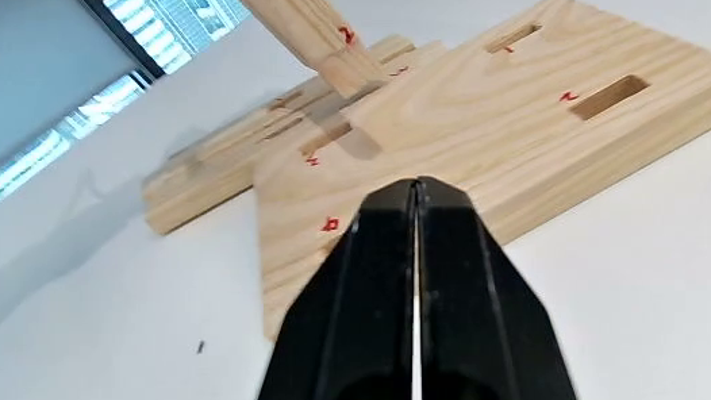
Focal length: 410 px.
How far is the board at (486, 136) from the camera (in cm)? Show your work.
Real size ~ 24.6 cm
Edge pixels: (260, 228), (704, 49)
Size in the image = sqrt((704 - 260)**2 + (228 - 49)**2) = 479 px
Distance = focal length * real size / size in the image = 410 * 24.6 / 479 = 21.1 cm
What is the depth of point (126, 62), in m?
1.245
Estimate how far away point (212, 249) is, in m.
0.270
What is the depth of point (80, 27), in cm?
114.7
